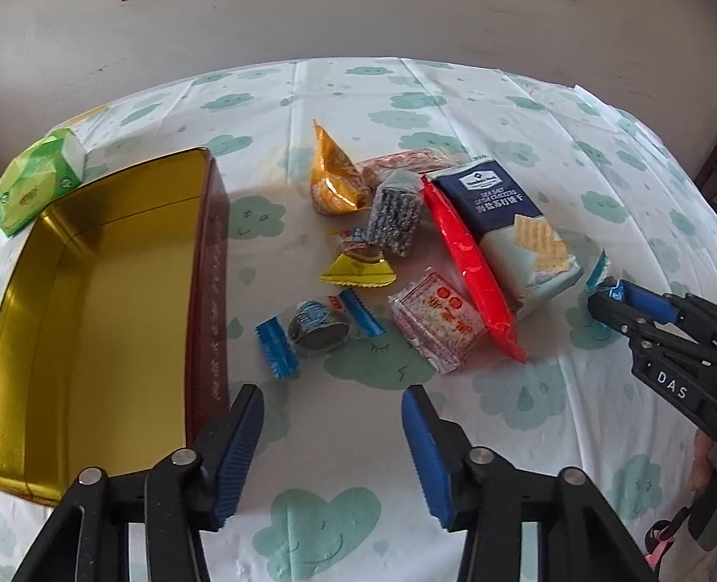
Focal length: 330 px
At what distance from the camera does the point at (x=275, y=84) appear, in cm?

42.4 cm.

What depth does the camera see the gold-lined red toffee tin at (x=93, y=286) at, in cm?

Around 20.0 cm.

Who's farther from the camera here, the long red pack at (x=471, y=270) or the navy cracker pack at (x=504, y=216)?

The navy cracker pack is more distant.

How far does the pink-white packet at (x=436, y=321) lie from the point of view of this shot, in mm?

172 mm.

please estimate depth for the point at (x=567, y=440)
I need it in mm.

Its depth is about 156 mm.

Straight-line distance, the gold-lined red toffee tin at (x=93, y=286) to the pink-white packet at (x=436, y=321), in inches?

It comes to 9.8 in.

